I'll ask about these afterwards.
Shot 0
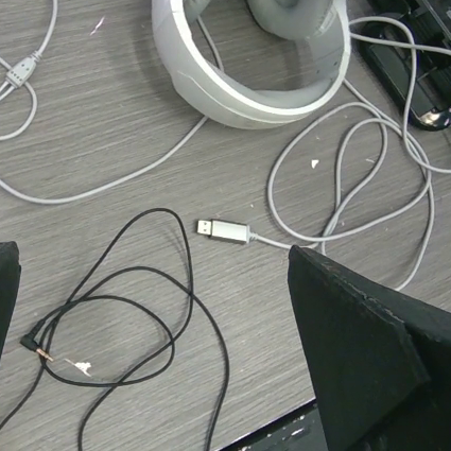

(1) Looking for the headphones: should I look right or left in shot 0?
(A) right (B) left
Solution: A
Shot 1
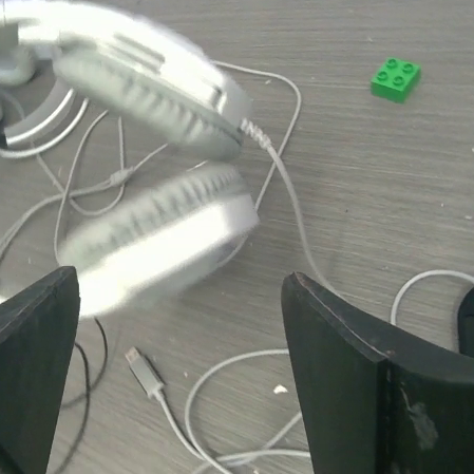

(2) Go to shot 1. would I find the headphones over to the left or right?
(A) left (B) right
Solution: A
